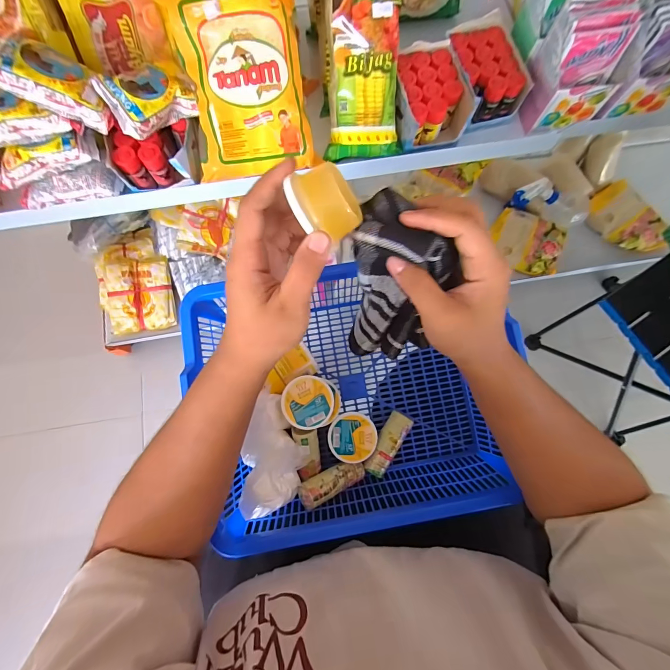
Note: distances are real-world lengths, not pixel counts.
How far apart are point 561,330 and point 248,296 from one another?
3.193ft

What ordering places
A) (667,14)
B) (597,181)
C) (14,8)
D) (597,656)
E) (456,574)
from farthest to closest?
(597,181) → (667,14) → (14,8) → (456,574) → (597,656)

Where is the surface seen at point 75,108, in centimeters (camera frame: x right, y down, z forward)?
(-26.1, -22.7, 33.2)

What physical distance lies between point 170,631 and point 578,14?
67.0 cm

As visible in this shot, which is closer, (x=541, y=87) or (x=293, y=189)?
(x=293, y=189)

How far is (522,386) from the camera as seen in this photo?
0.885 feet

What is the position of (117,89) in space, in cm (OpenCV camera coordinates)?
(-21.7, -24.5, 33.1)

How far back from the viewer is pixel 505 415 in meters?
0.283

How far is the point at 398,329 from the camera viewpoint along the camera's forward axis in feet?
0.914

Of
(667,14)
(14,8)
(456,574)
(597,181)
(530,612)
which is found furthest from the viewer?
(597,181)

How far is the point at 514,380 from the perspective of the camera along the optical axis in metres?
0.266

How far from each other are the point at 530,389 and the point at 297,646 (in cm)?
25.5

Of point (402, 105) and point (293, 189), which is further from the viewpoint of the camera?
point (402, 105)

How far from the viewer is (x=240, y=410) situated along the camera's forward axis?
0.265m

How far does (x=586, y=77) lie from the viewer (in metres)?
0.399

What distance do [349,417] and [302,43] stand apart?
535 mm

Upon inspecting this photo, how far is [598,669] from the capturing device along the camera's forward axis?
0.180 metres

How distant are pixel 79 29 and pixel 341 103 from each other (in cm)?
29.2

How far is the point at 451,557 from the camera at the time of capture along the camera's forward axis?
0.959 ft

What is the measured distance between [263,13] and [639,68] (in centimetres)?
43.5

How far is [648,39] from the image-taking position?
37.3 cm

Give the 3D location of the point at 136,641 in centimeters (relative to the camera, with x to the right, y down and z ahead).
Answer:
(-12.0, 18.6, 20.0)

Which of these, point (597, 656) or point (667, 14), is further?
point (667, 14)
